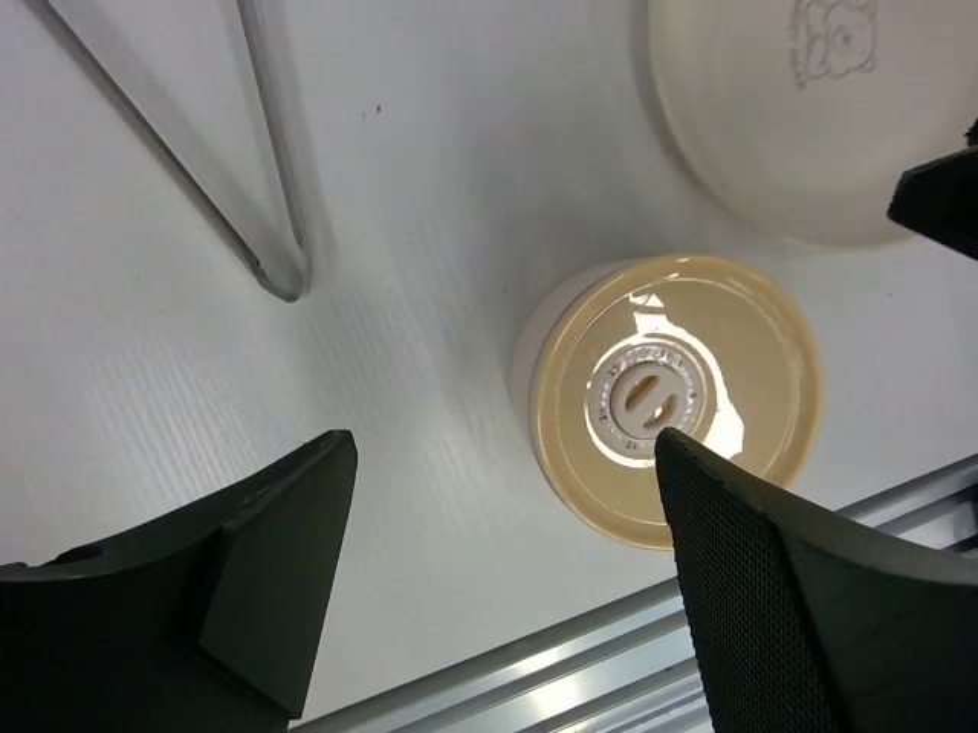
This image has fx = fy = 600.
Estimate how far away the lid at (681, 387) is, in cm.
22.8
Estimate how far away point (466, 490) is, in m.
0.294
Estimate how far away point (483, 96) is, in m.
0.265
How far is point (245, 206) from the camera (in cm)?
26.0
